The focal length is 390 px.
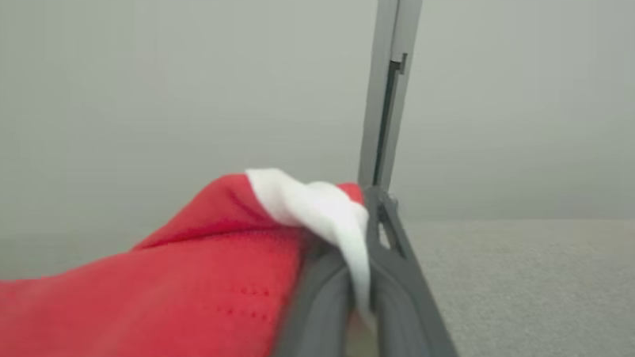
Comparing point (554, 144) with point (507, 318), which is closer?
point (507, 318)

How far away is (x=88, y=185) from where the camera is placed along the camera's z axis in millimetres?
680

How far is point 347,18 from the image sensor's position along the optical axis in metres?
0.573

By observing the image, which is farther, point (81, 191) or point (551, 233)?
point (81, 191)

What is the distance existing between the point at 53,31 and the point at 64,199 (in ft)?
0.890

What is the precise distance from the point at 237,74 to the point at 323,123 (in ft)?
0.499

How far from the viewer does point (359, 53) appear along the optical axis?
597 mm

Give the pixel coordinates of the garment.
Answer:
(102, 343)

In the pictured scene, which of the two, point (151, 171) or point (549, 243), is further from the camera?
point (151, 171)

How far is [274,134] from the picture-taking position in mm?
653

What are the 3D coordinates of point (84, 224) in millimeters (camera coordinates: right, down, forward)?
(-394, 78, 711)

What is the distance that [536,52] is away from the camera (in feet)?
1.974

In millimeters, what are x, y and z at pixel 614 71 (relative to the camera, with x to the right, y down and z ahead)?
(528, -191, 618)

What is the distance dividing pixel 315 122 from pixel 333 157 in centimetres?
7.3

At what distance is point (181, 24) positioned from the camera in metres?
0.570

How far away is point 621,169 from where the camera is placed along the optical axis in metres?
0.716

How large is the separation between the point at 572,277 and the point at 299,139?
44.8 cm

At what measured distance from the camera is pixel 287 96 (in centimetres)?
62.5
